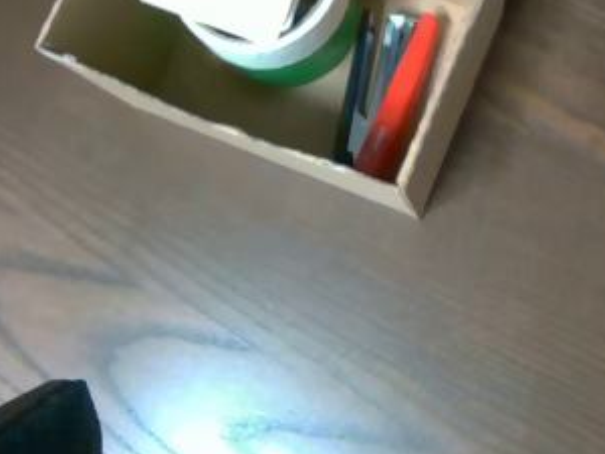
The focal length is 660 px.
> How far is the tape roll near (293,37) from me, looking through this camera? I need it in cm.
Roughly 31.8 cm
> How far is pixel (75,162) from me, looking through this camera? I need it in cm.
Roughly 42.8 cm
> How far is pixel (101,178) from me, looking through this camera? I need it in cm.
Roughly 42.3 cm
